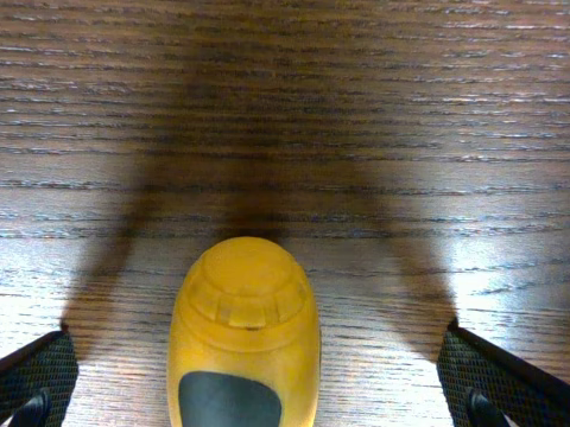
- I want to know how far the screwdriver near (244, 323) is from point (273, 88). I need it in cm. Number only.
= 4.3
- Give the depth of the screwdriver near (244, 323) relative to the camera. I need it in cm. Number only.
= 6.0
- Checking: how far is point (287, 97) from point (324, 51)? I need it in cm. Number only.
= 1.0
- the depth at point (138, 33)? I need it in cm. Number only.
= 6.8
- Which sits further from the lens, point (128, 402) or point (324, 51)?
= point (128, 402)
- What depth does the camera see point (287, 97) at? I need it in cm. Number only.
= 7.4
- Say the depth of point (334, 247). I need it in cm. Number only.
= 8.7
